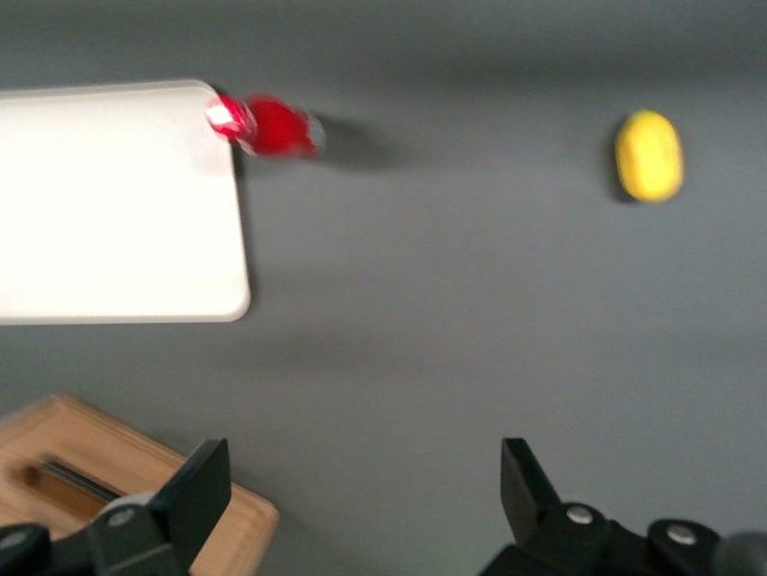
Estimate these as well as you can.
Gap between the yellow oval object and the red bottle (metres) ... 0.29
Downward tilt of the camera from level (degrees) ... 74
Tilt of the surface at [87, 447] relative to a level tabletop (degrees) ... 85
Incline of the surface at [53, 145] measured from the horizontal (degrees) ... 0
